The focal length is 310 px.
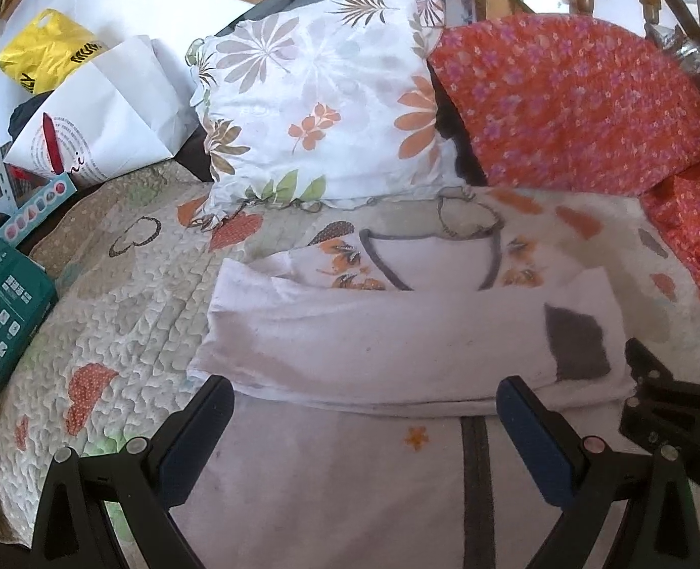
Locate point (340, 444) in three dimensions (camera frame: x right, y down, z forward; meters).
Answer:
(-0.008, 0.115, 0.203)

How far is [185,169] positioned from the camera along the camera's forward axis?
24.23 inches

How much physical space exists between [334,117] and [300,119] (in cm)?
5.5

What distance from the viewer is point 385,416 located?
21.7cm

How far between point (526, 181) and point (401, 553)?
0.621 m

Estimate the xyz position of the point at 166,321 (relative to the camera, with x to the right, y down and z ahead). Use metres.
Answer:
(-0.212, 0.041, 0.311)

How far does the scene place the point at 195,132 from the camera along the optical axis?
2.052 feet

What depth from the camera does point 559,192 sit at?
0.484 meters

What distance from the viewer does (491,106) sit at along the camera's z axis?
441 millimetres

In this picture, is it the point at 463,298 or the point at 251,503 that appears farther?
the point at 463,298

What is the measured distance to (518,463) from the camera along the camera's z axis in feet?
0.561

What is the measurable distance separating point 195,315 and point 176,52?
2.224 ft

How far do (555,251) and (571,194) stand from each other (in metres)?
0.250

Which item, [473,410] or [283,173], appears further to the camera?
[283,173]

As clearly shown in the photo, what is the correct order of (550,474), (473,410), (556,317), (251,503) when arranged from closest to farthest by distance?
(550,474)
(251,503)
(473,410)
(556,317)

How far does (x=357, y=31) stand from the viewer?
35.7 cm

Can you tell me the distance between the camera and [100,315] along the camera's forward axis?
1.029 ft

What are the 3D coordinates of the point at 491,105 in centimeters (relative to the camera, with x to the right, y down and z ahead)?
(24.4, -31.8, 44.0)

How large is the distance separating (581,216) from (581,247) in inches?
4.13

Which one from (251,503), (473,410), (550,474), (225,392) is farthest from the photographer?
(473,410)

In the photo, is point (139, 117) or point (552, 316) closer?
point (552, 316)

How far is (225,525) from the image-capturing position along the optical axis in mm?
155

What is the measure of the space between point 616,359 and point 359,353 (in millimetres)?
252
